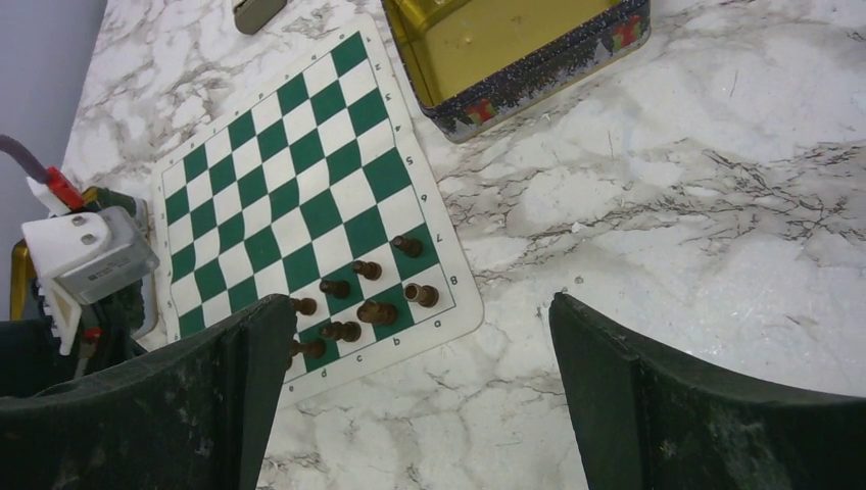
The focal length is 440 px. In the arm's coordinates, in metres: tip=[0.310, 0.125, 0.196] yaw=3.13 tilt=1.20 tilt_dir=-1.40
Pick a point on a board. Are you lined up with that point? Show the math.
Board: pixel (293, 189)
Going straight down, the gripper lands at: (538, 342)
Gap right in the image ≈ -0.225 m
Gap up in the image ≈ 0.153 m
Image right, in the arm's axes = (cos(yaw), sin(yaw)) = (cos(3.13), sin(3.13)) = (-1.000, 0.012)
Image up, in the arm's axes = (-sin(yaw), cos(yaw)) = (-0.012, -1.000)
Move = gap right * image right + gap up * image up = -0.225 * (-1.000, 0.012) + 0.153 * (-0.012, -1.000) = (0.223, -0.156) m
Goal = tip + move = (0.310, 0.125) + (0.223, -0.156) = (0.533, -0.031) m
Length of the move = sqrt(0.223^2 + (-0.156)^2) = 0.272 m
Lined up (within 0.02 m)? 0.272 >= 0.02, so no
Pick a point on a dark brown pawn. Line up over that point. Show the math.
Dark brown pawn: pixel (338, 331)
Going straight down, the gripper lands at: (538, 342)
Gap right in the image ≈ -0.147 m
Gap up in the image ≈ 0.011 m
Image right, in the arm's axes = (cos(yaw), sin(yaw)) = (cos(3.13), sin(3.13)) = (-1.000, 0.012)
Image up, in the arm's axes = (-sin(yaw), cos(yaw)) = (-0.012, -1.000)
Move = gap right * image right + gap up * image up = -0.147 * (-1.000, 0.012) + 0.011 * (-0.012, -1.000) = (0.147, -0.013) m
Goal = tip + move = (0.310, 0.125) + (0.147, -0.013) = (0.457, 0.112) m
Length of the move = sqrt(0.147^2 + (-0.013)^2) = 0.148 m
Lined up before the move (within 0.02 m)? 0.148 >= 0.02, so no
